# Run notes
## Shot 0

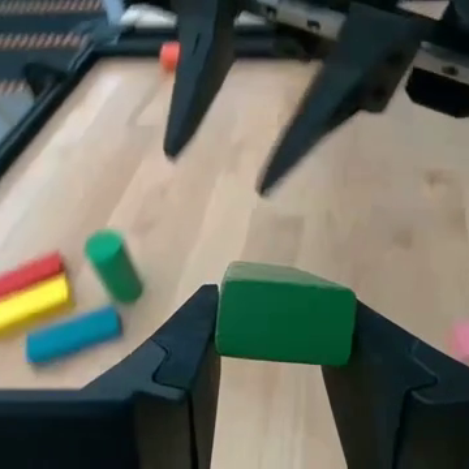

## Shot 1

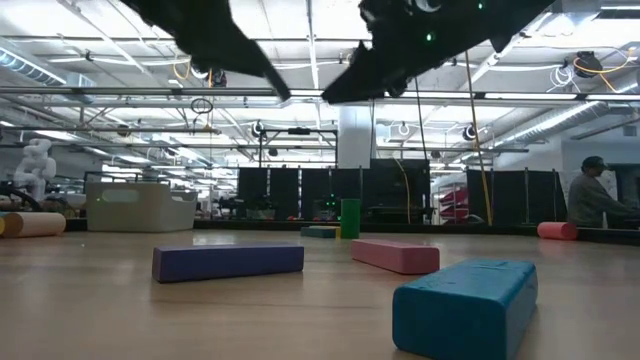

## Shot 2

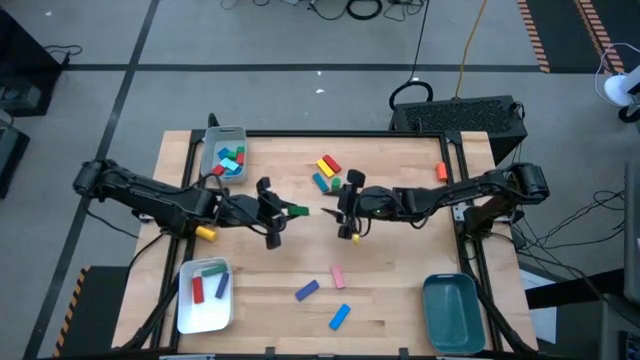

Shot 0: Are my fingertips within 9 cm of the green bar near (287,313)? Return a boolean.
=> true
